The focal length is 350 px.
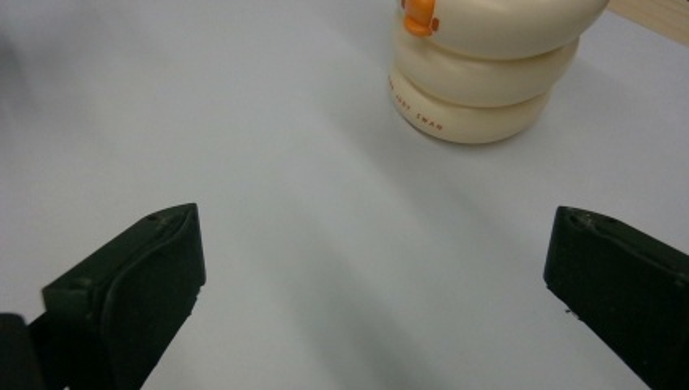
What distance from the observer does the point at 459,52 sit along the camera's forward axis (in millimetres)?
168

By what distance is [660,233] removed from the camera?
190 mm

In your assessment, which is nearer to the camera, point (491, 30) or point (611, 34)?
point (491, 30)

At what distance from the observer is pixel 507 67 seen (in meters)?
0.171

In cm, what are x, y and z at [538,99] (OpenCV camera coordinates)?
(11.3, -5.5, 20.2)

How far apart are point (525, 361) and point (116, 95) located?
32.5 centimetres

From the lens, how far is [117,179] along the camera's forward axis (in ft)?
0.765

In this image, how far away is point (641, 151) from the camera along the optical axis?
0.215m

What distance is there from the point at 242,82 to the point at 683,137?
298 millimetres

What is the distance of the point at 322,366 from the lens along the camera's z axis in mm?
170

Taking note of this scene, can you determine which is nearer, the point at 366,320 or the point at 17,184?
the point at 366,320

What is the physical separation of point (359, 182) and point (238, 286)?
9.3 cm

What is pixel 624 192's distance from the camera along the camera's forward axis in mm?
203

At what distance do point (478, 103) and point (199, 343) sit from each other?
19.2cm

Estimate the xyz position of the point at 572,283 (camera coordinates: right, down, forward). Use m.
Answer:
(0.054, 0.021, 0.082)

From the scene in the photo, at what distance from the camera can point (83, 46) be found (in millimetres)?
307

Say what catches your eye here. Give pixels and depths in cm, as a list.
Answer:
- cream ringed cup (488, 73): 17.4 cm

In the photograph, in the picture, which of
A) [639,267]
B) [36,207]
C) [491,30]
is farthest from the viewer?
[36,207]
